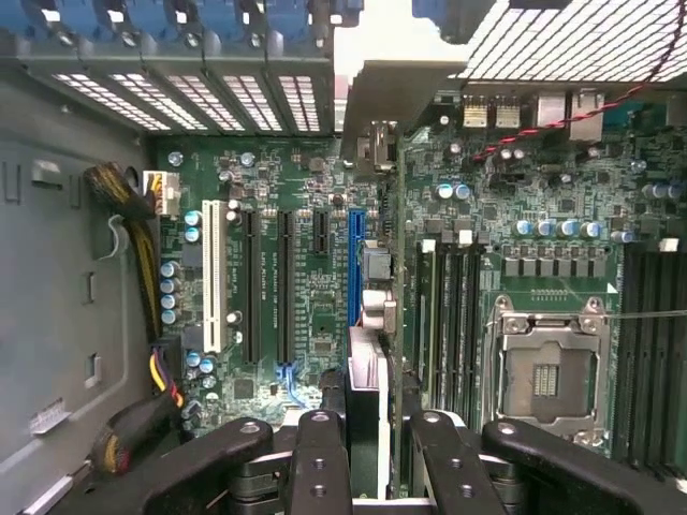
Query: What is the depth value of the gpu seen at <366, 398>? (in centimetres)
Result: The gpu seen at <366, 398> sits about 12.0 cm away.
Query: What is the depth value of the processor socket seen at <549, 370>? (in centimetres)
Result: The processor socket seen at <549, 370> sits about 25.1 cm away.
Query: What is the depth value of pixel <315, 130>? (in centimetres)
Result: Pixel <315, 130> sits about 22.9 cm away.
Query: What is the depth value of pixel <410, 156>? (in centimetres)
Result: Pixel <410, 156> sits about 24.4 cm away.
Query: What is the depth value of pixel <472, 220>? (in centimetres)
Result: Pixel <472, 220> sits about 24.6 cm away.
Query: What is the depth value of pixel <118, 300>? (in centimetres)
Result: Pixel <118, 300> sits about 21.5 cm away.
